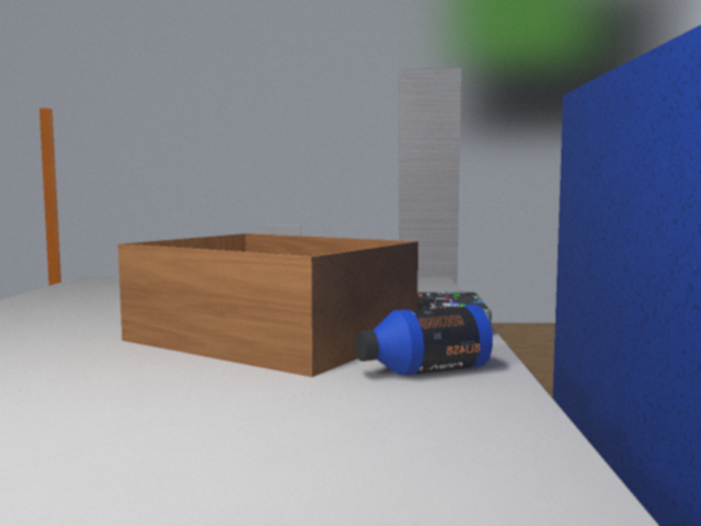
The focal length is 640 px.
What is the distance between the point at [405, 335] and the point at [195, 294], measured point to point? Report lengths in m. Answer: 0.25 m
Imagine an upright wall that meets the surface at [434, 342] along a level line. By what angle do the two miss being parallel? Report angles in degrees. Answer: 10°
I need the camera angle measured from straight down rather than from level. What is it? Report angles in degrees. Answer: 84°
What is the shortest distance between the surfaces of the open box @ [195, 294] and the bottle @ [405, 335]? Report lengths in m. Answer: 0.03 m
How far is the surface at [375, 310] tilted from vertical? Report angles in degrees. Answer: 0°
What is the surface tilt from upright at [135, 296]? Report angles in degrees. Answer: 0°
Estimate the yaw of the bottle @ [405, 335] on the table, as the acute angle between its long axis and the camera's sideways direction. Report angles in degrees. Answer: 21°
